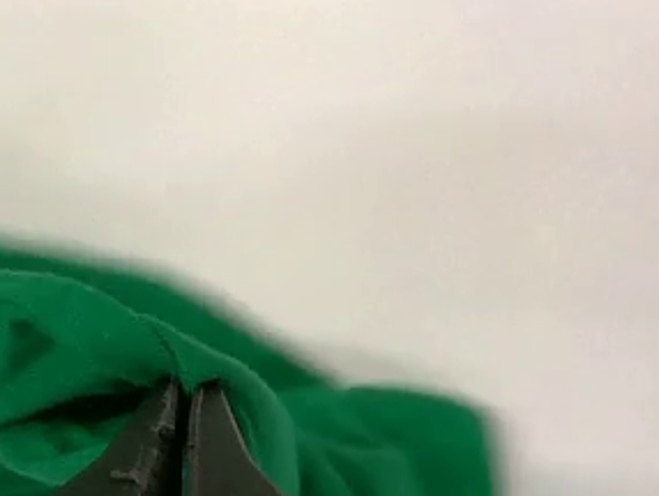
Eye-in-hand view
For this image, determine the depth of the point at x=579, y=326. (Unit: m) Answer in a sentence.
Seen from the camera, the point at x=579, y=326 lies at a depth of 0.45 m.
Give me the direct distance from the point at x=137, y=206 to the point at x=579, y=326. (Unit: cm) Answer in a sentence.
The segment joining the point at x=137, y=206 and the point at x=579, y=326 has a length of 23 cm.
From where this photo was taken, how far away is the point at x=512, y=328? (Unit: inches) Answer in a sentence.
In this image, the depth of the point at x=512, y=328 is roughly 18 in.
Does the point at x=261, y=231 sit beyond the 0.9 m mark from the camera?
no
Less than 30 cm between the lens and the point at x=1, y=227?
no
